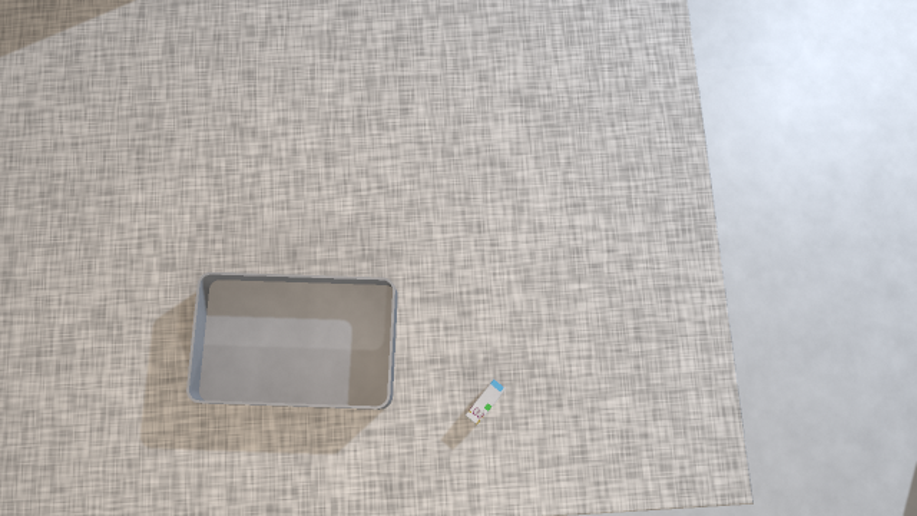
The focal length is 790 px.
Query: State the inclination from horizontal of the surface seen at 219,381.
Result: 0 deg
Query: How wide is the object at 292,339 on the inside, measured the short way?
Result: 14.8 cm
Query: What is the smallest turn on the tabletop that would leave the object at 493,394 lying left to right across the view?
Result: 51 deg
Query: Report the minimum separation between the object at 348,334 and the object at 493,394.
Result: 8.9 cm
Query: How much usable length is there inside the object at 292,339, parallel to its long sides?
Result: 23.1 cm
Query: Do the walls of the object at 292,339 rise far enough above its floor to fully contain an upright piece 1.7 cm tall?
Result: yes
